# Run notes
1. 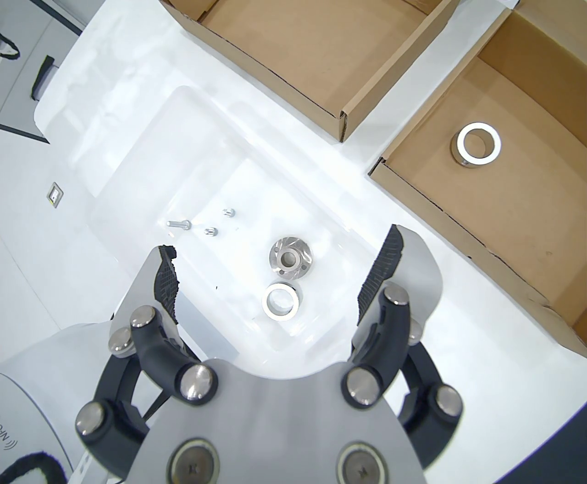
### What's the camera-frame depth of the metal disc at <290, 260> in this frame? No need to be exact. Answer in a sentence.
The metal disc at <290, 260> is at a depth of 11 inches.

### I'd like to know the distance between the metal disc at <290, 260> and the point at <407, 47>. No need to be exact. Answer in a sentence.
Between the metal disc at <290, 260> and the point at <407, 47>, the distance is 10 inches.

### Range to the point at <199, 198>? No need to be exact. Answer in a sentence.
The point at <199, 198> lies at roughly 13 inches from the camera.

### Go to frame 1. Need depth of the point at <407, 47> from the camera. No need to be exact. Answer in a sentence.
Measured from the camera, the point at <407, 47> is 8 inches away.

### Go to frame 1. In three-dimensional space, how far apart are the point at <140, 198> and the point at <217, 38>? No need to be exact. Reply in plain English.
Straight-line distance, the point at <140, 198> to the point at <217, 38>: 10 inches.

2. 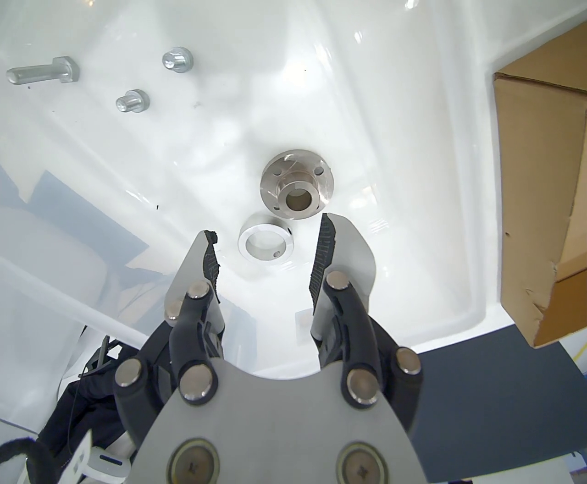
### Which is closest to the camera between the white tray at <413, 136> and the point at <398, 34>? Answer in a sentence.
For the white tray at <413, 136> versus the point at <398, 34>, closer to the camera is the point at <398, 34>.

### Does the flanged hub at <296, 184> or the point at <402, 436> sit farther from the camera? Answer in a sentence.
As for the flanged hub at <296, 184> and the point at <402, 436>, the farther away is the flanged hub at <296, 184>.

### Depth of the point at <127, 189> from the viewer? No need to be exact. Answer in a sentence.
The camera is separated from the point at <127, 189> by 7 inches.

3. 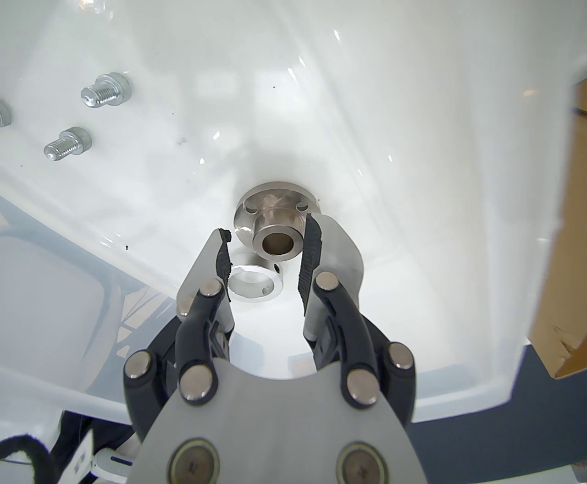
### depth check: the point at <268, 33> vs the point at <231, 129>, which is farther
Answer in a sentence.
Comparing the point at <231, 129> and the point at <268, 33>, the more distant object is the point at <231, 129>.

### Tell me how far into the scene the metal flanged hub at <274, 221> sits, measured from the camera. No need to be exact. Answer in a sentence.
From the look of it, the metal flanged hub at <274, 221> is 5 inches from the camera.

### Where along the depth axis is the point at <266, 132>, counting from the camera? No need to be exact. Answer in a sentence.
The picture puts the point at <266, 132> at a depth of 4 inches.

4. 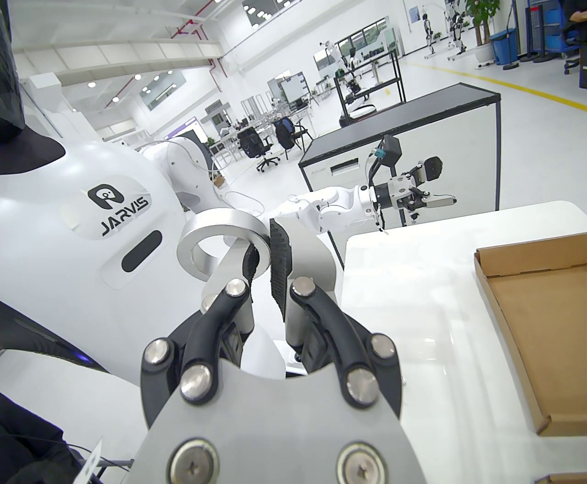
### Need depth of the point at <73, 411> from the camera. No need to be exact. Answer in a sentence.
The range from the camera to the point at <73, 411> is 72 inches.

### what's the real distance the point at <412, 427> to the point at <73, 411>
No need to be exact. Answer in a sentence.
The 3D distance between the point at <412, 427> and the point at <73, 411> comes to 114 inches.

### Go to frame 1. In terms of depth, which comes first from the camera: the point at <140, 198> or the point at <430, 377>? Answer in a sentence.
Depth-wise, of the point at <140, 198> and the point at <430, 377>, the nearer is the point at <430, 377>.

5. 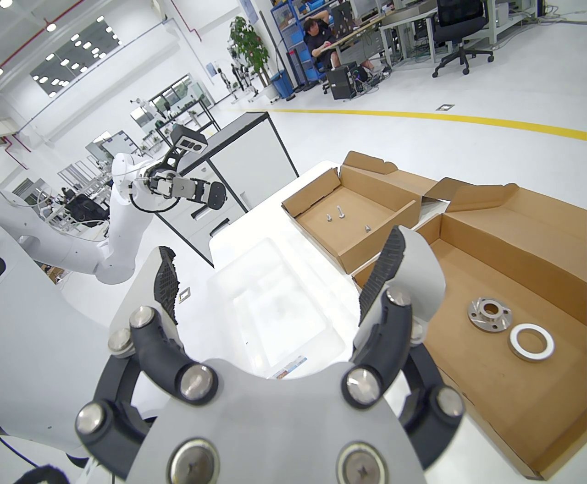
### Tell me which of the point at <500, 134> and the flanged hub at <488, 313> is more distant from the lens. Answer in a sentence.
Between the point at <500, 134> and the flanged hub at <488, 313>, the object deeper in the scene is the point at <500, 134>.

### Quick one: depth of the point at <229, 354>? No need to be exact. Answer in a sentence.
The range from the camera to the point at <229, 354> is 19 inches.

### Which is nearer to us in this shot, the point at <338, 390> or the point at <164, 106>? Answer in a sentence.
Measured from the camera, the closer of the point at <338, 390> and the point at <164, 106> is the point at <338, 390>.

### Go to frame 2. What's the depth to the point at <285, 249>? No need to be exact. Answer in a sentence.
From the look of it, the point at <285, 249> is 8 inches from the camera.

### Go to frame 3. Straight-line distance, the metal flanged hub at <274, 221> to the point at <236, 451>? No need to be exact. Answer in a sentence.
distance from the metal flanged hub at <274, 221> to the point at <236, 451> is roughly 4 inches

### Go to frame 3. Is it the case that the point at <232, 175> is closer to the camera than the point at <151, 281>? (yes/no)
Yes

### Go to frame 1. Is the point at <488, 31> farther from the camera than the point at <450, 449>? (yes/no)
No

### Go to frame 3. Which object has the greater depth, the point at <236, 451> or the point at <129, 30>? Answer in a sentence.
Between the point at <236, 451> and the point at <129, 30>, the greater distance from the camera belongs to the point at <129, 30>.

